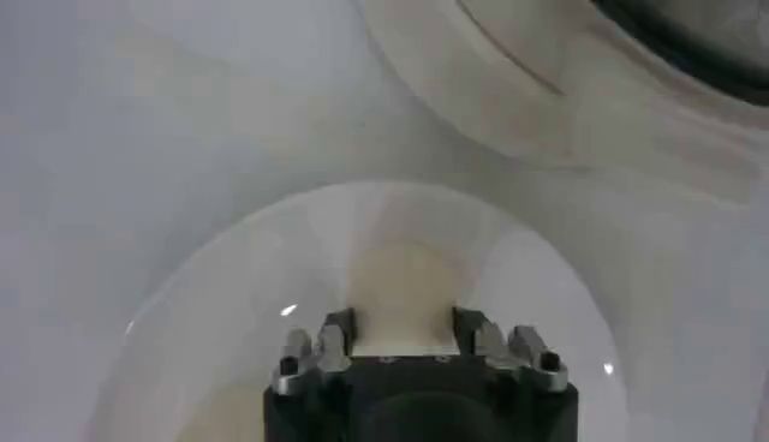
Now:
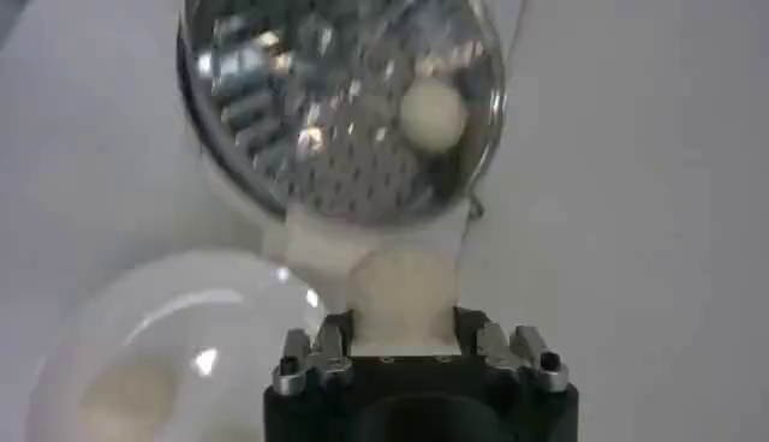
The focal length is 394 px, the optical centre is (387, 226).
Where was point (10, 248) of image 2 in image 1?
[59, 190]
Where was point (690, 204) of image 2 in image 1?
out of view
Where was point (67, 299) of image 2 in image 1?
[146, 287]
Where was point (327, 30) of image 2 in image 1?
out of view
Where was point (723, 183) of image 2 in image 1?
out of view
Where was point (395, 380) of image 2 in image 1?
on the gripper
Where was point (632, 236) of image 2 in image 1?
out of view
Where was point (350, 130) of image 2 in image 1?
out of view
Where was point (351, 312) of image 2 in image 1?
on the gripper
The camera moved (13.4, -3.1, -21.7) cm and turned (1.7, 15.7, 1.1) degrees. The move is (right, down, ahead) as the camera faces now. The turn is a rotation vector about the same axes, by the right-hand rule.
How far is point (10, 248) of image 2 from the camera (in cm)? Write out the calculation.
Match in image 1: (59, 190)
Lens distortion: small
Without the rotation = (59, 190) rotated by (-1.7, -15.7, -1.1) degrees = (-185, 201)
Disparity in x = -185 - 10 = -195 px
Pixels from centre = -185 - 387 = -572 px
Depth = (focal length * move right - pixels from centre * move ahead) / disparity = (394 * 13.4 - (-572) * (-21.7)) / (-195) = (5279.6 - 12412.4) / (-195) = -7132.8 / (-195) = 36.6 cm
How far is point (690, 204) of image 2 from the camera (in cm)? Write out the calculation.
Match in image 1: out of view, so can't triangulate
Depth ~ 72.3 cm
